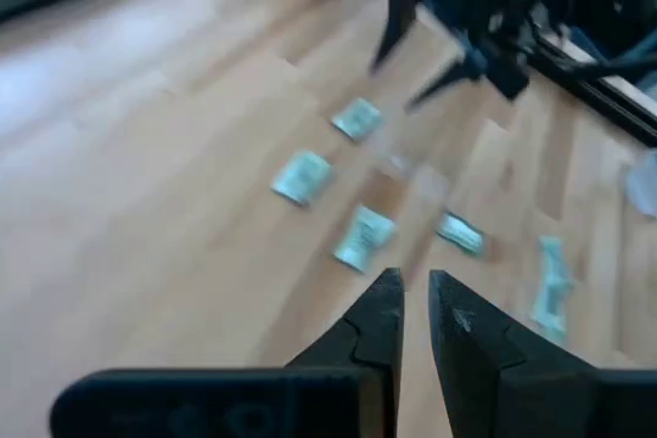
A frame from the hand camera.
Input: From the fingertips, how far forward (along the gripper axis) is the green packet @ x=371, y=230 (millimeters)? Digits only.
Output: 237
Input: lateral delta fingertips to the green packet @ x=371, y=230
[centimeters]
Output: left 2.2
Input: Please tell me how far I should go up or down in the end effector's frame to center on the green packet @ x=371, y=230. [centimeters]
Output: down 7.3
